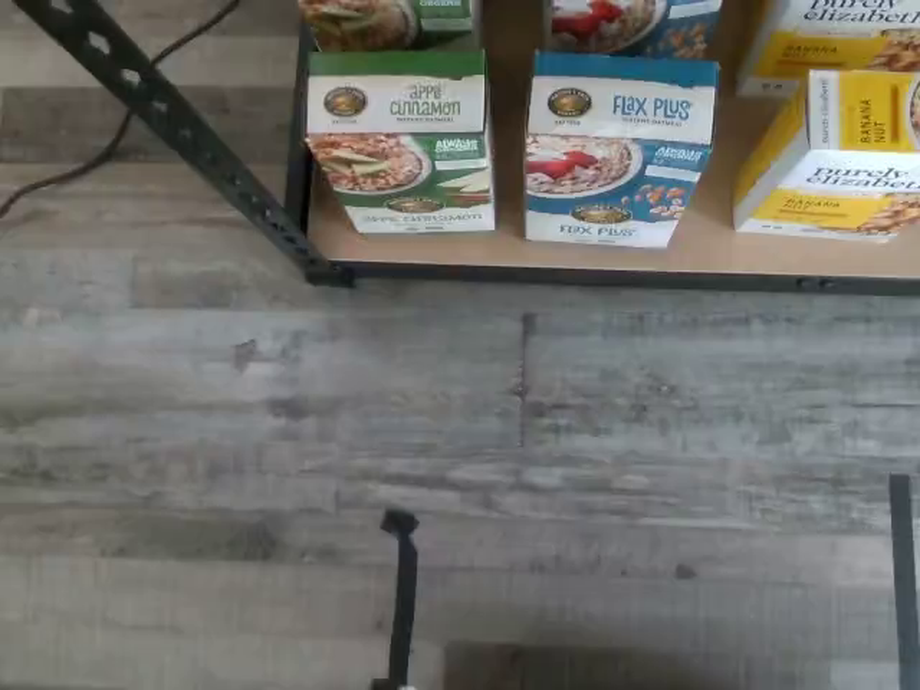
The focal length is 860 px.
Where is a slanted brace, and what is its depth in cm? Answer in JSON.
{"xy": [174, 121], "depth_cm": 50.1}
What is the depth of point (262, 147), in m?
0.901
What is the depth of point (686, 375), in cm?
83.2
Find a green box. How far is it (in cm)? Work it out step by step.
Location: (400, 144)
Edges: (307, 144), (489, 140)
Apparent size = √((489 − 307)² + (144 − 140)²) = 182 px
Physical size ≈ 12.7 cm
Depth = focal length × physical size / apparent size = 860 × 12.7 / 182 = 60.0 cm
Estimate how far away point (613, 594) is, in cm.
81.0
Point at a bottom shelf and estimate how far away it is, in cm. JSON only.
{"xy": [618, 275], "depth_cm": 79.8}
